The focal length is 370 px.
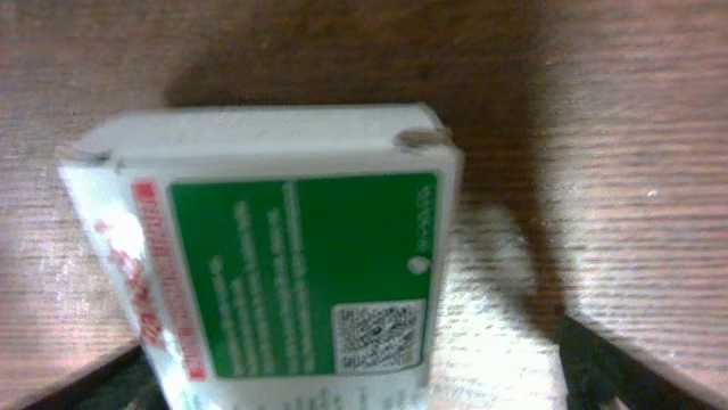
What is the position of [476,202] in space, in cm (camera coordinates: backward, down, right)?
(-7.9, 0.0, 2.5)

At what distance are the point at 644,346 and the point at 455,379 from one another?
53 mm

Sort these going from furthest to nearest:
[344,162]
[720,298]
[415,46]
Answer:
[720,298] > [415,46] > [344,162]

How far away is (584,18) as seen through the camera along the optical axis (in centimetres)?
6.3

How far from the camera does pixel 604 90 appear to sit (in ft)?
0.225

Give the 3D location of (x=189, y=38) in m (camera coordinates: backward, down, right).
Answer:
(-0.064, -0.029, -0.030)

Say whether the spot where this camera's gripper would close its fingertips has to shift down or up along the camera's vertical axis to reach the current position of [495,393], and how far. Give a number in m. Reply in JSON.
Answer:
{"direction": "down", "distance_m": 0.023}

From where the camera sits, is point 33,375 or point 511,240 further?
point 33,375

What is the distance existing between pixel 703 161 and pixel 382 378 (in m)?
0.079

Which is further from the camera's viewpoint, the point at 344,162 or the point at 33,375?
the point at 33,375

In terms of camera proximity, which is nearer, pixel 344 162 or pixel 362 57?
pixel 344 162

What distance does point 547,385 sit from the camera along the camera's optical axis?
81 millimetres

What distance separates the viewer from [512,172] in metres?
0.076

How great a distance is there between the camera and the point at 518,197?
7.9 centimetres

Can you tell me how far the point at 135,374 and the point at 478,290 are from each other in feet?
0.243

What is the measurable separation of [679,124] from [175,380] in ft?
0.346

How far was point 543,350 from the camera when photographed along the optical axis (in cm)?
8.0

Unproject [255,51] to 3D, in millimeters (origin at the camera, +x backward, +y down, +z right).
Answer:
(-65, -27, -19)

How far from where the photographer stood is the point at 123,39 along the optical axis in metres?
0.064

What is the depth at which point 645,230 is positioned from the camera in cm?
8.3

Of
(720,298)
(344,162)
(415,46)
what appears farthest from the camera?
(720,298)

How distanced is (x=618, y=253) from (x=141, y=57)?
109 mm

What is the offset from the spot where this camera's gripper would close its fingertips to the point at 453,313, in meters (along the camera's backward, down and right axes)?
(0.000, -0.006, 0.024)

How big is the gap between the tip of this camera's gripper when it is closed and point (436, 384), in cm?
3.2

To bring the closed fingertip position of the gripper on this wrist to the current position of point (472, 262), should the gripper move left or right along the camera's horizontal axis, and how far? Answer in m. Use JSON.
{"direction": "right", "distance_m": 0.027}

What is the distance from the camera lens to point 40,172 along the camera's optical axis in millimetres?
76

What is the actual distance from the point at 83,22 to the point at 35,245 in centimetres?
5.4
